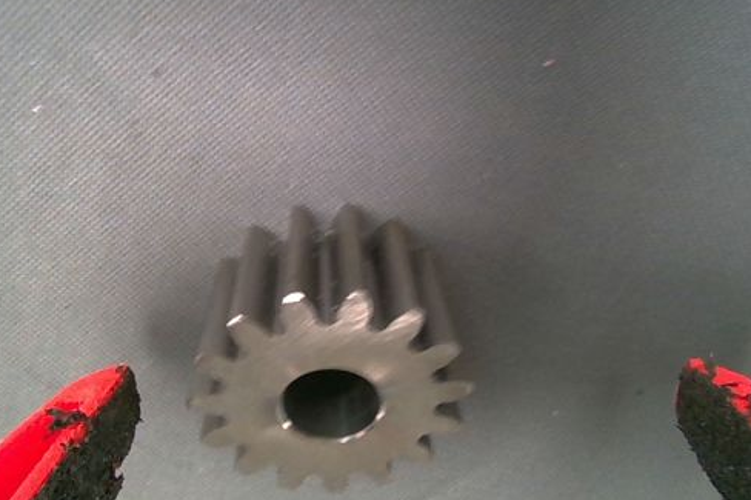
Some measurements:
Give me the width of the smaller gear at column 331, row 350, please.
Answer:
3.9 centimeters
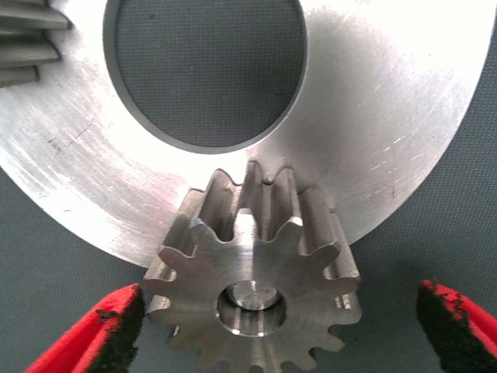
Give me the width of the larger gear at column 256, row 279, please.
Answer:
5.0 centimeters
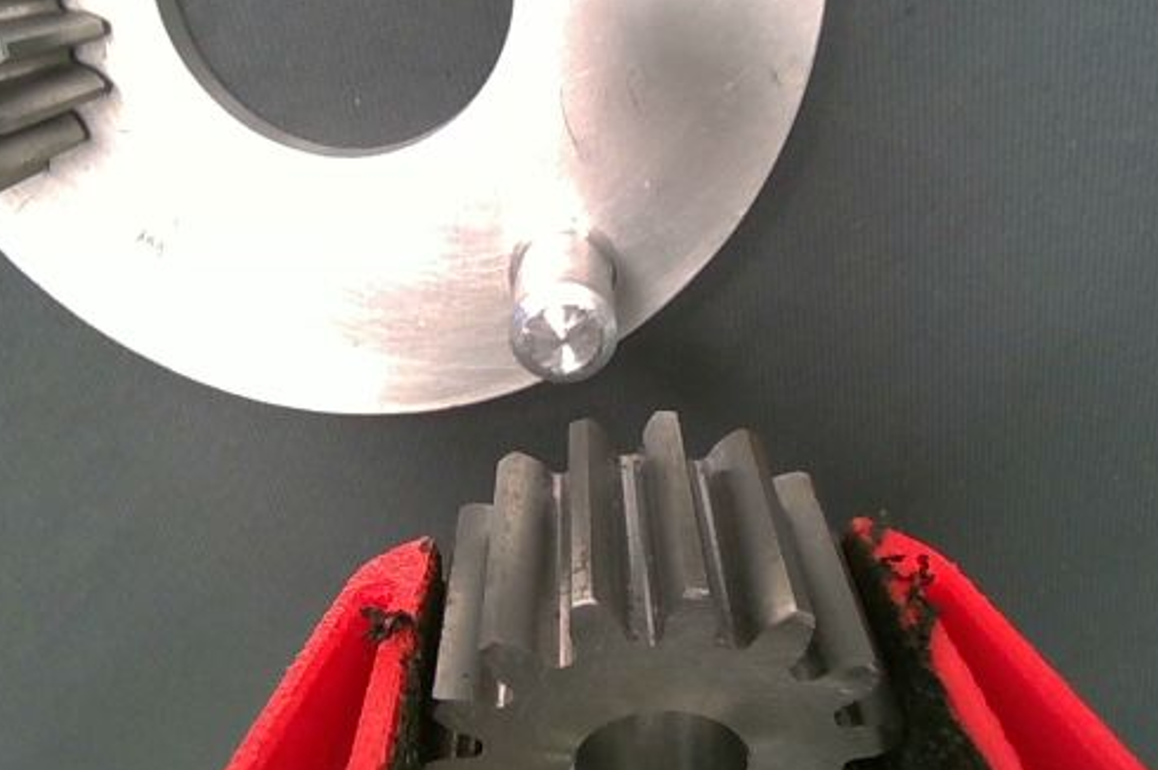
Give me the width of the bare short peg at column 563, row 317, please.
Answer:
1.4 centimeters
